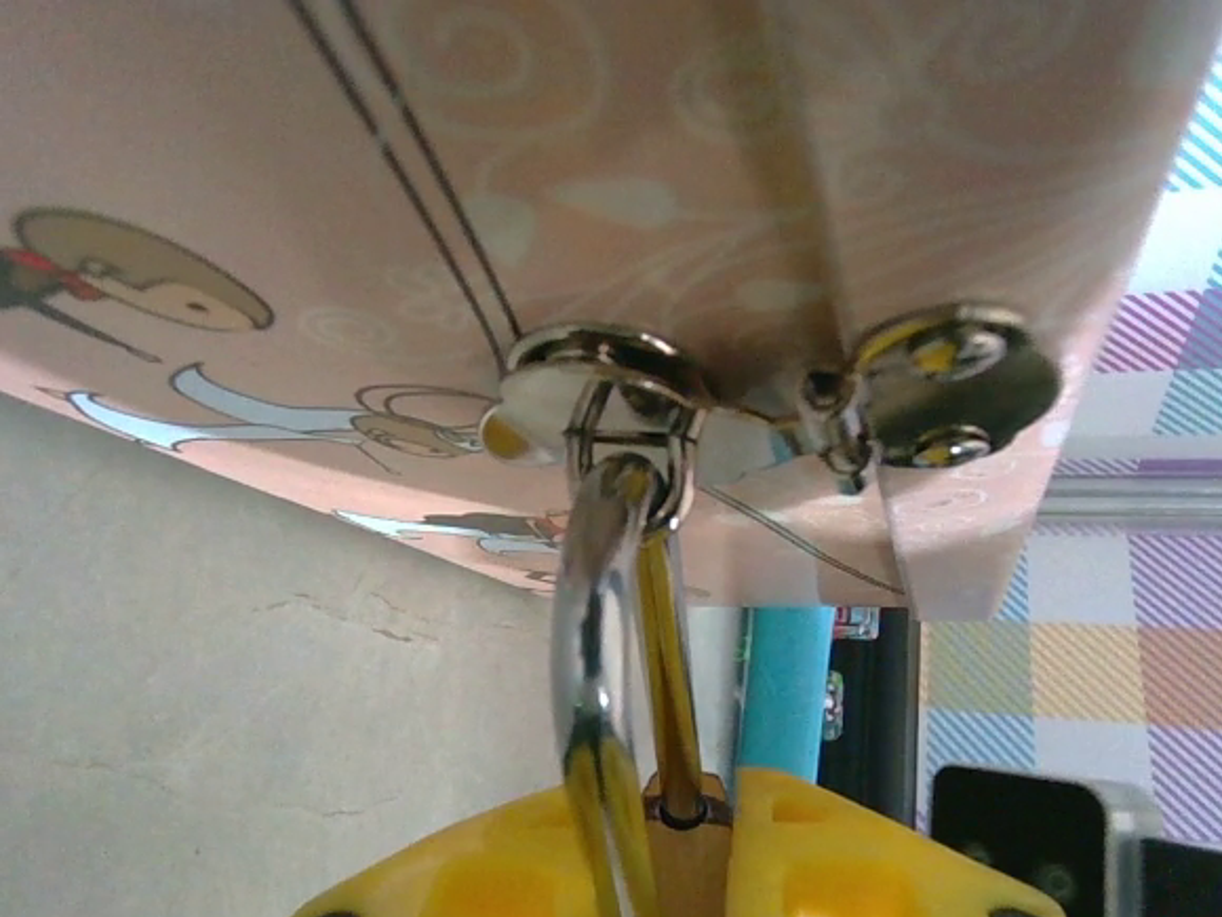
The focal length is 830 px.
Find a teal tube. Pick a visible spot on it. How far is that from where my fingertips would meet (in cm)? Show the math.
Where the fingertips would meet: pixel (669, 821), depth ≈ 9.3 cm
Teal tube: pixel (793, 637), depth ≈ 35.0 cm
Forward = object depth - fingertip depth = 35.0 - 9.3 = 25.7 cm
Right of the fingertips ≈ 5.5 cm
Down from the fingertips ≈ 1.9 cm
Straight-line distance = sqrt(forward^2 + right^2 + down^2) = sqrt(25.7^2 + 5.5^2 + 1.9^2) = 26.4 cm
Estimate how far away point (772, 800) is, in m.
0.08
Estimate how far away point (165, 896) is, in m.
0.09
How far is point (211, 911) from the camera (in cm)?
9.9
